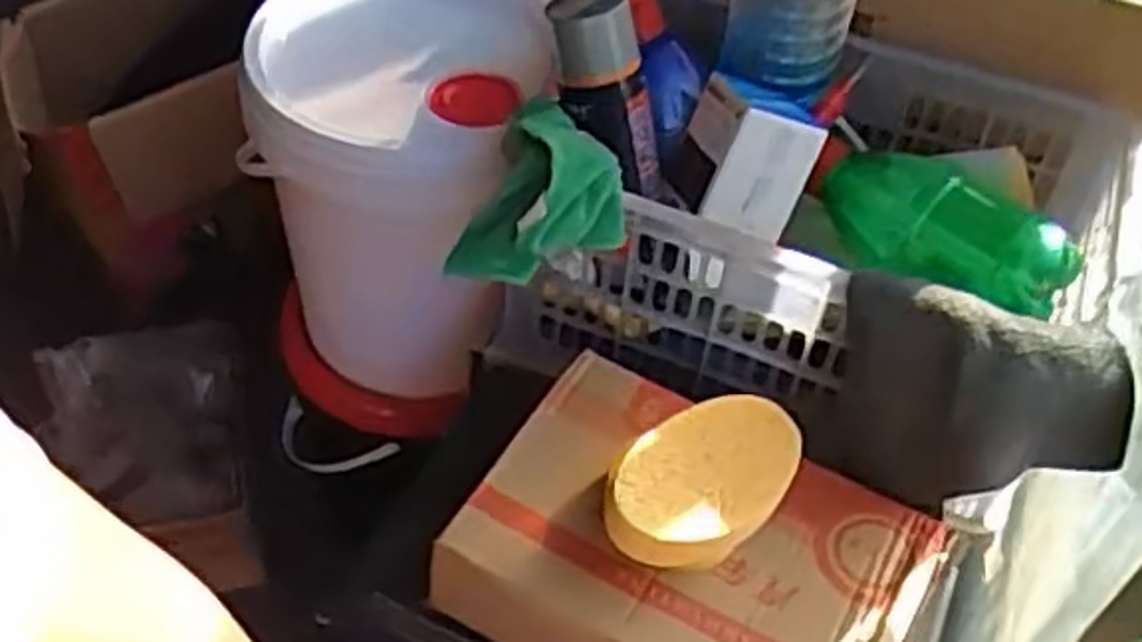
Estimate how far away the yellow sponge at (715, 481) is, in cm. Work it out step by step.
Opposite edges: (608, 476), (796, 476)
True size ≈ 12.5 cm
Size in pixels = 796 - 608 = 188 px
Focal length ≈ 1150 px
Distance = focal length * true size / size in pixels = 1150 * 12.5 / 188 = 76.5 cm
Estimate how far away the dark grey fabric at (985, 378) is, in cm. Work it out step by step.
Opposite edges: (840, 374), (1125, 450)
True size ≈ 19.9 cm
Size in pixels = sqrt((1125 - 840)^2 + (450 - 374)^2) = 295 px
Distance = focal length * true size / size in pixels = 1150 * 19.9 / 295 = 77.6 cm
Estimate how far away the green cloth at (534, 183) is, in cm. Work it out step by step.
Opposite edges: (526, 103), (525, 285)
True size ≈ 12.9 cm
Size in pixels = sqrt((526 - 525)^2 + (285 - 103)^2) = 182 px
Distance = focal length * true size / size in pixels = 1150 * 12.9 / 182 = 81.5 cm
